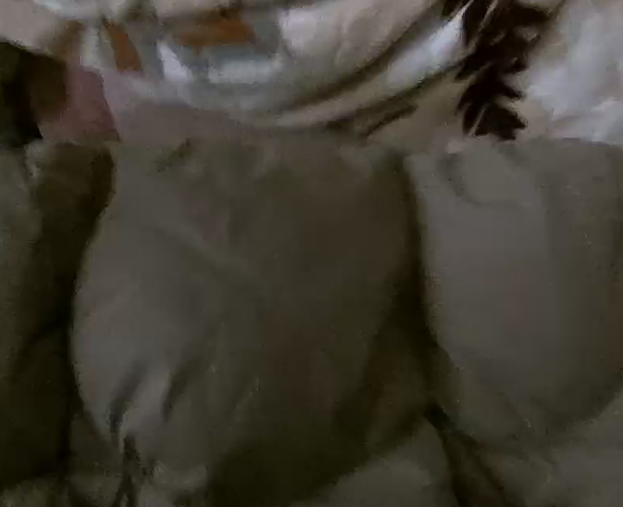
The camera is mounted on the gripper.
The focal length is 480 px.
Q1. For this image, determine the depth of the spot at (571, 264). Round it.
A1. Looks like 4 in.

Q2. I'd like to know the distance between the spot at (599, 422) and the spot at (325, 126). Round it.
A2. Straight line: 8 in.

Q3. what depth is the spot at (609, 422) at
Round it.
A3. 4 in or so.

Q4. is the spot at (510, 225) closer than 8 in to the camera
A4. Yep.

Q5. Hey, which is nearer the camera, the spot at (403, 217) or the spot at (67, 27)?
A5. Going with the spot at (403, 217).

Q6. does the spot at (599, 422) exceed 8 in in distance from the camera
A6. Nope.

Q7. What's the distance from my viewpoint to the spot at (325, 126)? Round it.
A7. 11 in or so.

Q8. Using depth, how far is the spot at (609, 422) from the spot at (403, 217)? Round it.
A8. It's about 3 in.

